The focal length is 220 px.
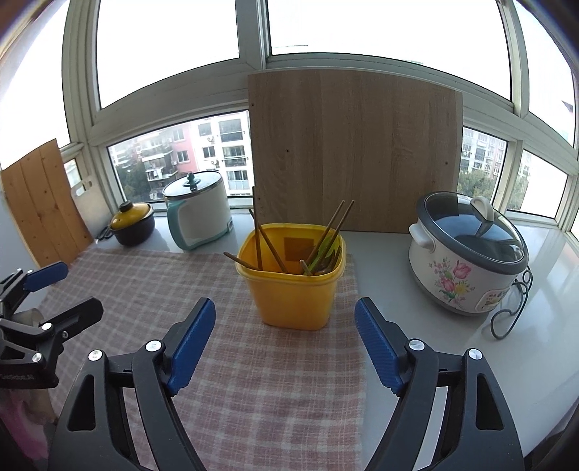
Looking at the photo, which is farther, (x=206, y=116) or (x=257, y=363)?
(x=206, y=116)

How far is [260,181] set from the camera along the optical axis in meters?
0.55

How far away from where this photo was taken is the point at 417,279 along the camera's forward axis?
1.248 ft

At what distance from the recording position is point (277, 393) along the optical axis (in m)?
0.26

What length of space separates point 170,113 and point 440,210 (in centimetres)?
74.2

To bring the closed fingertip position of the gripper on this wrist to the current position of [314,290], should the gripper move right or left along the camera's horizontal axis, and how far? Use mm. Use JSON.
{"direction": "right", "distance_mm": 35}

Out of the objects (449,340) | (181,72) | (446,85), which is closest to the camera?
(449,340)

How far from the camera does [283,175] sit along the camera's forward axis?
53.4cm

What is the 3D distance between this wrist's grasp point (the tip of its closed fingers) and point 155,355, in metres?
0.08

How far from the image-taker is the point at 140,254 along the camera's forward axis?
21.54 inches

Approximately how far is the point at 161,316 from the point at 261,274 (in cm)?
27.1

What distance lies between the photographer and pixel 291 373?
0.29 meters

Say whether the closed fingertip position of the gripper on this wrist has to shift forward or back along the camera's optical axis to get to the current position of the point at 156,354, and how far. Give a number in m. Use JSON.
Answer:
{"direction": "back", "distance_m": 0.061}

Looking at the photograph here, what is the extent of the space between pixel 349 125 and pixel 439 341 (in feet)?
1.59

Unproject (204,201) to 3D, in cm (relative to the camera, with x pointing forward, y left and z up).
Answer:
(50.6, 19.5, 9.6)

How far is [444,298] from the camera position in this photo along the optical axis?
0.32 m

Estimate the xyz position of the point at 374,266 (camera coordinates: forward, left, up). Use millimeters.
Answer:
(462, -197, -57)

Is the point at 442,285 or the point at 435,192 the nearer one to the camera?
the point at 442,285

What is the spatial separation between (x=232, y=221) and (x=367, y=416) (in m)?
0.56

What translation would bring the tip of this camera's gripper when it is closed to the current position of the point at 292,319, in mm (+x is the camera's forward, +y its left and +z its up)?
(199, -9, -83)

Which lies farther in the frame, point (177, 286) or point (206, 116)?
point (206, 116)

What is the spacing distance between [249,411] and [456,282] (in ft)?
1.24

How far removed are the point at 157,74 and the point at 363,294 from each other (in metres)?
0.83

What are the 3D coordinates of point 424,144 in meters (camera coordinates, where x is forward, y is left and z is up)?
(0.432, -0.342, 0.236)

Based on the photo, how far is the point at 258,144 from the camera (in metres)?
0.50

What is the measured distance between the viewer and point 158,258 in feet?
1.72

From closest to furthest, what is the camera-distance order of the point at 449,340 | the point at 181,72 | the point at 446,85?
the point at 449,340 → the point at 446,85 → the point at 181,72
